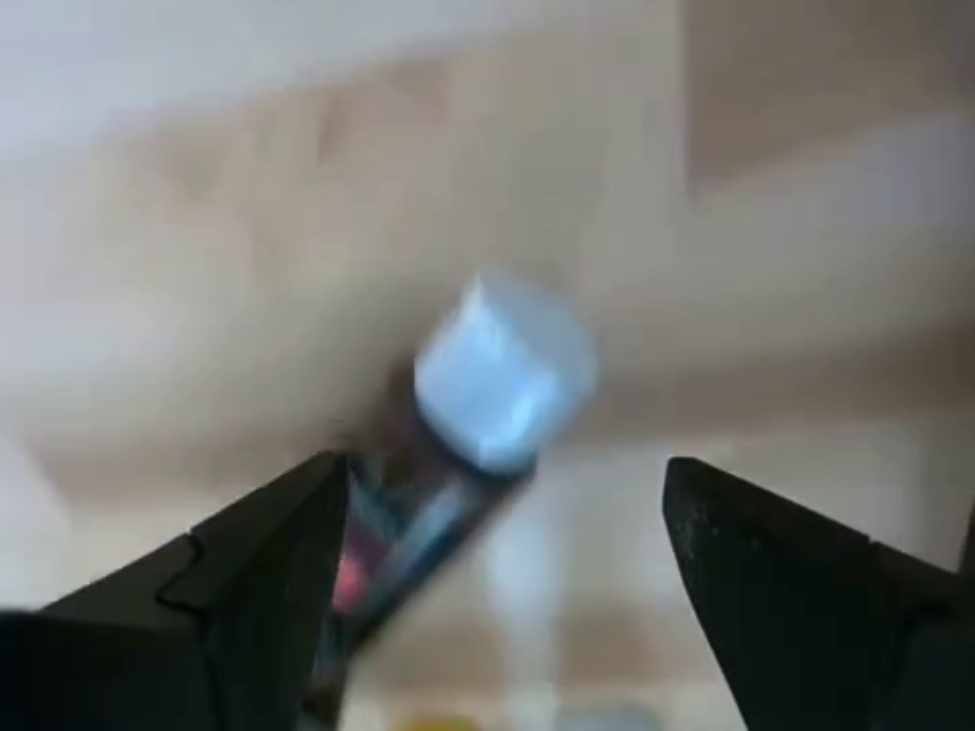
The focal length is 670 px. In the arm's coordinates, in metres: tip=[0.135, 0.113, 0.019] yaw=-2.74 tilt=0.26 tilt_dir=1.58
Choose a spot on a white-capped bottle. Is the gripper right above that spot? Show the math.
White-capped bottle: at (476, 417)
Going straight down, the gripper lands at: (516, 450)
Gap right in the picture ≈ -0.007 m
Gap up in the picture ≈ 0.006 m
Picture right, in the arm's axes = (cos(yaw), sin(yaw)) = (cos(-2.74), sin(-2.74)) = (-0.920, -0.391)
Picture up, in the arm's axes = (-sin(yaw), cos(yaw)) = (0.391, -0.920)
Move = gap right · picture right + gap up · picture up = -0.007 · (-0.920, -0.391) + 0.006 · (0.391, -0.920) = (0.009, -0.003) m
New position = tip + move = (0.135, 0.113) + (0.009, -0.003) = (0.144, 0.110) m
Distance to move = √(0.009² + (-0.003)²) = 0.009 m
Lined up (within 0.02 m)? 0.009 < 0.02, so yes
